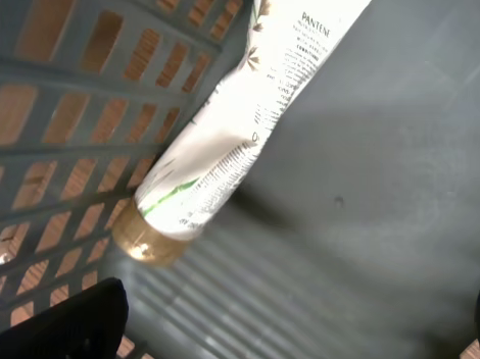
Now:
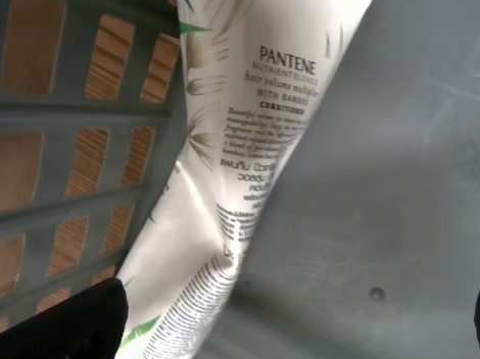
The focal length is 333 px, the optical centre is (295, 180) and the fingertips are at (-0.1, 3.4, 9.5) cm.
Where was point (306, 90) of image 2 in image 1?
[322, 46]
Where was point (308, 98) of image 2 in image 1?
[322, 51]
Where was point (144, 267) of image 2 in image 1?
[187, 149]
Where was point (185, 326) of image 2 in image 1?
[216, 187]
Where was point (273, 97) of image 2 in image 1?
[304, 44]
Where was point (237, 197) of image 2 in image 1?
[272, 100]
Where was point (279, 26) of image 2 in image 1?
[315, 2]
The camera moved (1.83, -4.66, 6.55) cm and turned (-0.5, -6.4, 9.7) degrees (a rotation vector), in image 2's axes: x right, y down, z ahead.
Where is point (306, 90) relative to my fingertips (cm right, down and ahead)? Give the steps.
Match in image 1: (322, 46)
Lens distortion: small
Corrected for the turn = (322, 46) rotated by (0.5, 6.4, -9.7) degrees = (336, 35)
Parallax in y = 35 - 90 = -55 px
Pixels from centre = 35 - 180 = -145 px
Depth = (focal length * move down - pixels from centre * move ahead) / parallax = (333 * (-4.66) - (-145) * 6.55) / (-55) = (-1551.78 - (-949.75)) / (-55) = -602.03 / (-55) = 10.9 cm
Right of the camera = (x - centre x) * depth / focal length = (306 - 295) * 10.9 / 333 = 0.4 cm
Down from the camera = (y - centre y) * depth / focal length = (90 - 180) * 10.9 / 333 = -2.9 cm
Offset = (right, down, depth) - fingertips = (0.4, -2.9, 10.9) - (-0.1, 3.4, 9.5) = (0.5, -6.3, 1.4) cm
Between the fingers? no
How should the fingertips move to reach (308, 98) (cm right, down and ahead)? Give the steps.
Match in image 1: (322, 51)
Lens distortion: small
Corrected for the turn = (322, 51) rotated by (0.5, 6.4, -9.7) degrees = (337, 40)
Parallax in y = 40 - 98 = -58 px
Pixels from centre = 40 - 180 = -140 px
Depth = (focal length * move down - pixels from centre * move ahead) / parallax = (333 * (-4.66) - (-140) * 6.55) / (-58) = (-1551.78 - (-917)) / (-58) = -634.78 / (-58) = 10.9 cm
Right of the camera = (x - centre x) * depth / focal length = (308 - 295) * 10.9 / 333 = 0.4 cm
Down from the camera = (y - centre y) * depth / focal length = (98 - 180) * 10.9 / 333 = -2.7 cm
Offset = (right, down, depth) - fingertips = (0.4, -2.7, 10.9) - (-0.1, 3.4, 9.5) = (0.5, -6.1, 1.4) cm
Between the fingers? no
